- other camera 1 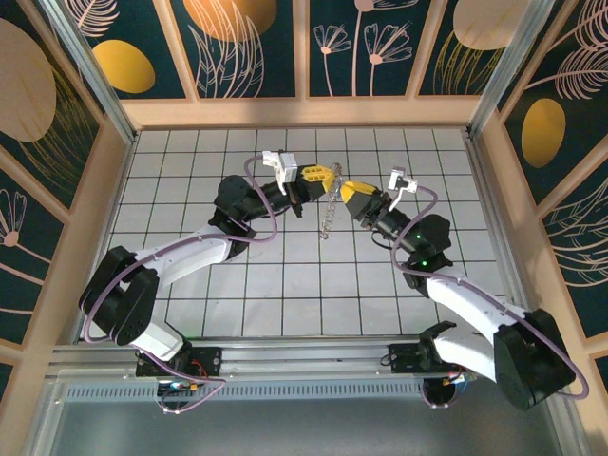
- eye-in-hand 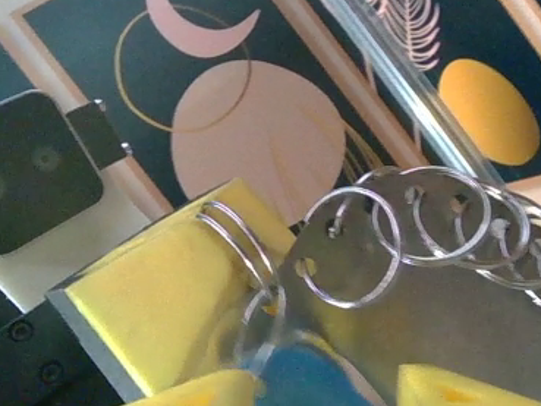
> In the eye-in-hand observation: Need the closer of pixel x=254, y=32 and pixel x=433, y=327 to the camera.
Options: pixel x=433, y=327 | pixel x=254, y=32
pixel x=433, y=327
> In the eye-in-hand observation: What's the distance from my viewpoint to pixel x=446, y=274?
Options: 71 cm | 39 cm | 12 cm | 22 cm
12 cm
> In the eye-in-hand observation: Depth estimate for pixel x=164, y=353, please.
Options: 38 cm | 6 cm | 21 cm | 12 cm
12 cm
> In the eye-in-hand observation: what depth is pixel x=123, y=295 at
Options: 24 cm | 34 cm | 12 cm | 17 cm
12 cm
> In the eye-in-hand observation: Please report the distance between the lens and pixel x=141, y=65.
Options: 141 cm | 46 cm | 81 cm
81 cm
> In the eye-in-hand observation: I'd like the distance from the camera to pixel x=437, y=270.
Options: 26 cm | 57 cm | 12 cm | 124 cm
12 cm
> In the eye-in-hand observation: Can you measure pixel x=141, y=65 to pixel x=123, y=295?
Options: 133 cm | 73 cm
73 cm
